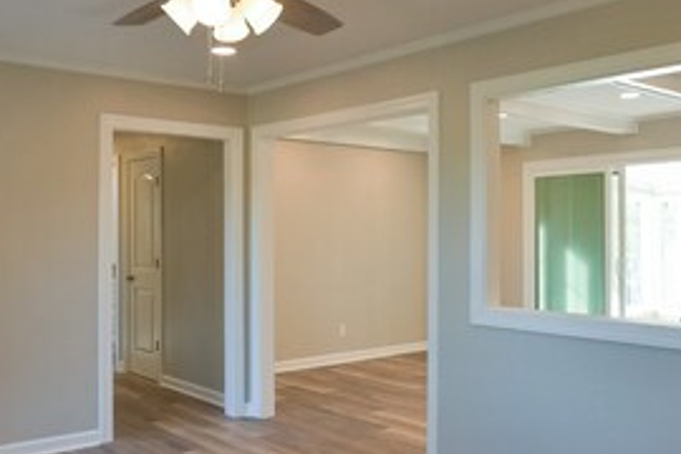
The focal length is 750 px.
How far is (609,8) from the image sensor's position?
3460mm

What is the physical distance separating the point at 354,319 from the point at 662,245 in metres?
3.16

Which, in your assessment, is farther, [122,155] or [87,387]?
[122,155]

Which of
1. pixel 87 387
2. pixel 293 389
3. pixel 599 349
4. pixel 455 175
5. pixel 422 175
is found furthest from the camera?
pixel 422 175

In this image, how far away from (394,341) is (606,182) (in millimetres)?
2817

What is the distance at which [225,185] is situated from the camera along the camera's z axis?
5787 millimetres

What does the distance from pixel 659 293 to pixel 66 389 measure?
18.4 feet

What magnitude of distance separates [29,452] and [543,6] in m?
3.96

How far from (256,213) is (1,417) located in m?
2.21

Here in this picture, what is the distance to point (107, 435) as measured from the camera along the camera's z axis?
500 cm

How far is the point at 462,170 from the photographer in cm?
413

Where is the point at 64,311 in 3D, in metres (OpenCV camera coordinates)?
(-1.79, 0.55, 4.85)

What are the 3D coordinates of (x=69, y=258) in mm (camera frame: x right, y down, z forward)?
(-1765, 206, 4869)

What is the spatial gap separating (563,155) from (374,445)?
4.26 m

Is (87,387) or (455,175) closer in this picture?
(455,175)

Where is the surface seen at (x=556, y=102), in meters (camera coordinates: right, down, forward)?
(1.70, -0.99, 6.03)

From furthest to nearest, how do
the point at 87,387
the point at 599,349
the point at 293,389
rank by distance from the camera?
the point at 293,389 > the point at 87,387 > the point at 599,349

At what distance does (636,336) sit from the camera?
11.1 feet

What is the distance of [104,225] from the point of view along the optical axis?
196 inches

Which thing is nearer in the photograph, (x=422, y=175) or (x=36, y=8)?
(x=36, y=8)

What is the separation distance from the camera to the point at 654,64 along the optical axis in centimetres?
330

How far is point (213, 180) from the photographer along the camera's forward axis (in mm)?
6058

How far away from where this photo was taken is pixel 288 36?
4.24 m
